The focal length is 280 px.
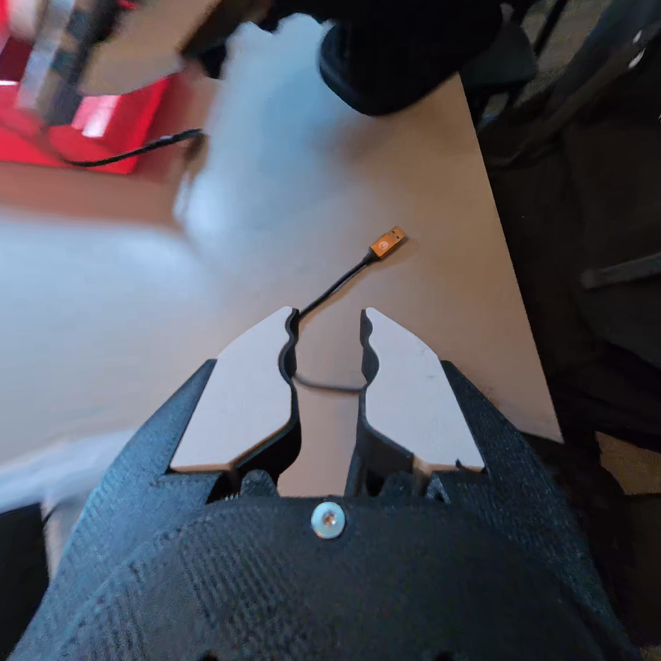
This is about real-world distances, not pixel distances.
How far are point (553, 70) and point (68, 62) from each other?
1604 mm

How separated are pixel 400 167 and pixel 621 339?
8.71 inches

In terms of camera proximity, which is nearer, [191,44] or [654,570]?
[191,44]

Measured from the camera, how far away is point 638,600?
0.696 ft

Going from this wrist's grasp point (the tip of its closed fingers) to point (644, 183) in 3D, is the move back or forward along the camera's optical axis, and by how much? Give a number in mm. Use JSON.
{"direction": "forward", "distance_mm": 25}

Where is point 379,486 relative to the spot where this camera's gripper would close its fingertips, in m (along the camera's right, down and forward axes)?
(0.035, 0.120, 0.053)

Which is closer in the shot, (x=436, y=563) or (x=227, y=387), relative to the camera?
(x=436, y=563)

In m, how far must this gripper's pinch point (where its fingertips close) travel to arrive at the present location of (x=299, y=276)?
0.123

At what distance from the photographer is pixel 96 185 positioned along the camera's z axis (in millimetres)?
305

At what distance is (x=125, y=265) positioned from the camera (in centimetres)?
28.1

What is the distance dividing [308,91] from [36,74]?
234 millimetres

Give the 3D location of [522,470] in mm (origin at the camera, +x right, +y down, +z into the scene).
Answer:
(43, 31, 62)

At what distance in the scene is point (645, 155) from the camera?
0.556 ft

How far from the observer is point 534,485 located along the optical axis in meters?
0.059

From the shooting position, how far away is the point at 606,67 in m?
0.183

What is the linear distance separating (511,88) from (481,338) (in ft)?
1.079

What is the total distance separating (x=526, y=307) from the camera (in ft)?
0.765

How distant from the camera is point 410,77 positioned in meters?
0.263

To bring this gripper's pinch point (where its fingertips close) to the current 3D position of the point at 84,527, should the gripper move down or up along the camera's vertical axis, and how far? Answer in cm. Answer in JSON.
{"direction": "down", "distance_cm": 4.6}

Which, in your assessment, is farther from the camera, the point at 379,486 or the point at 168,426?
the point at 379,486

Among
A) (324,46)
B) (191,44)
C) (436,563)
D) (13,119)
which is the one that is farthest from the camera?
(324,46)

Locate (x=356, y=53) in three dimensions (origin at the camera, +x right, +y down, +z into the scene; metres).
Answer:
(0.025, -0.271, 0.271)

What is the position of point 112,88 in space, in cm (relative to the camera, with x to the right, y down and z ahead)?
(-12.5, -13.8, 15.8)

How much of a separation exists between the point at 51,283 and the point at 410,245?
0.363m

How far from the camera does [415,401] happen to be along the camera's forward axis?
79 mm

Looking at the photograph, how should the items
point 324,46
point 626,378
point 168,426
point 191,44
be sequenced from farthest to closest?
point 324,46 → point 626,378 → point 191,44 → point 168,426

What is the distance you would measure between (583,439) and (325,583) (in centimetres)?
34.7
